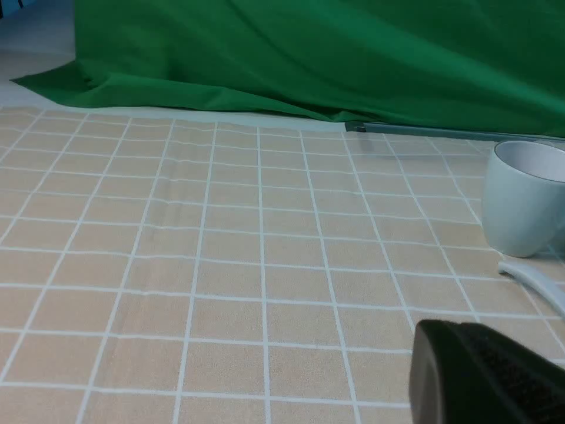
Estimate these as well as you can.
Query: Estimate how far from the lens the spot at pixel (x=206, y=78) is. (in cm)
Result: 62.8 centimetres
Query: Where along the depth axis is the spot at pixel (x=265, y=97), counting from the camera? (in cm)
Result: 63.5 centimetres
Query: Which one is less deep in the scene, the spot at pixel (x=332, y=240) or the spot at pixel (x=103, y=106)?
Result: the spot at pixel (x=332, y=240)
